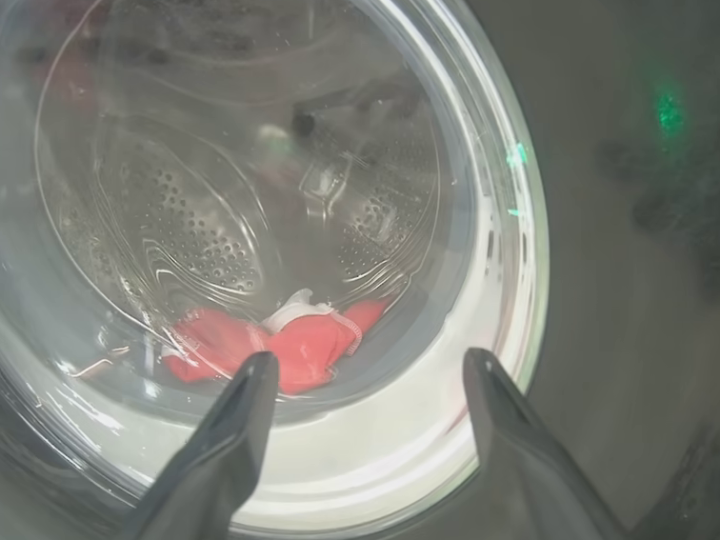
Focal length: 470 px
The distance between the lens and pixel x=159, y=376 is 0.361 m.
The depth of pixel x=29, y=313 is 0.326 m.
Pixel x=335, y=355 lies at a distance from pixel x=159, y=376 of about 0.140 m.
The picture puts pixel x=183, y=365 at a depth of 0.368 m.
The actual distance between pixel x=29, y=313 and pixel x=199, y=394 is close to 0.132 m.
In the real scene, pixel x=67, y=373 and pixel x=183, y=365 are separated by 0.082 m, point to point.
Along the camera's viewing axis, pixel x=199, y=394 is 0.362 m out.
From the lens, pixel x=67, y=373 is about 0.341 m away.
